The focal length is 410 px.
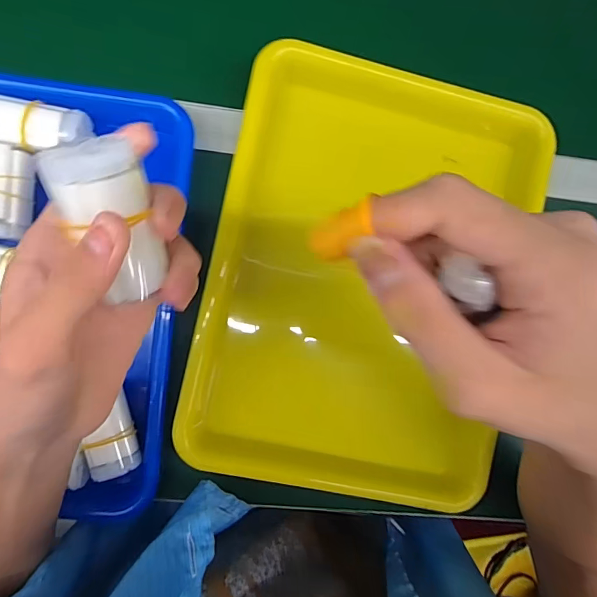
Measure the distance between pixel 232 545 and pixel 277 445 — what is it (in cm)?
8.4

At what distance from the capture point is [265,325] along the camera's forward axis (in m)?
0.359

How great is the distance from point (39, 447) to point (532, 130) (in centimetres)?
40.6

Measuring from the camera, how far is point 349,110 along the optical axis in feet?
1.160

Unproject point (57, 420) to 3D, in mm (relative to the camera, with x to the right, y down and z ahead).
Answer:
(-106, 54, 182)

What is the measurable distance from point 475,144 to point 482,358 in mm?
283

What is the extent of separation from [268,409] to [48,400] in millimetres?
211

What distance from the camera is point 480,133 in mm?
356

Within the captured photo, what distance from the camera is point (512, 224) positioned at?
121mm

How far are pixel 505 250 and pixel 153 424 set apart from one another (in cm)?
28.8

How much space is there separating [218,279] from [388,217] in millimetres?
201

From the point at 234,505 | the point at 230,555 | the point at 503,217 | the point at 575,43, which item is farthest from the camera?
the point at 575,43

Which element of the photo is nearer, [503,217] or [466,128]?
[503,217]

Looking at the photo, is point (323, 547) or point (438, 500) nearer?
point (438, 500)

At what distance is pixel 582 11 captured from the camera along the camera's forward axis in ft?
2.408

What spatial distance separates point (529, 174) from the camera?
0.346 m

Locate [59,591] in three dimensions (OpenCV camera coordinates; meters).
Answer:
(-0.148, 0.181, 0.256)

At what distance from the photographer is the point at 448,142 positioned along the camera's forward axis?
0.362m

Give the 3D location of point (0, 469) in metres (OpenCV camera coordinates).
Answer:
(-0.140, 0.080, 0.194)

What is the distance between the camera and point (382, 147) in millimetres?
366

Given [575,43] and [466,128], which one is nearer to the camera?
[466,128]

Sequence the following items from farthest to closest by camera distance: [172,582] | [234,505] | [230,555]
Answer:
[234,505]
[230,555]
[172,582]

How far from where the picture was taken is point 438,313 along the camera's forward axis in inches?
5.22
